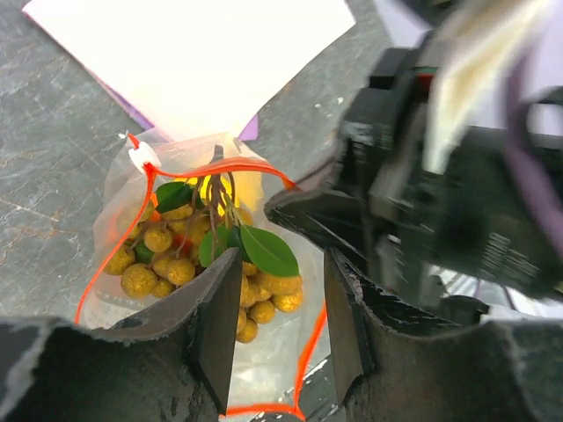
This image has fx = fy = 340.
If you stretched a string from the surface at (156, 257) straight to the surface at (261, 258), how long would it be? A rough figure will do.
Answer: 9 centimeters
Estimate depth: the surface at (481, 268). A rough figure will do.
Answer: 12 centimeters
I need to know which of the surface at (215, 106) and the surface at (261, 258) is farther from the camera.
Answer: The surface at (215, 106)
distance camera the surface at (156, 257)
A rough figure will do.
Answer: 26 centimeters
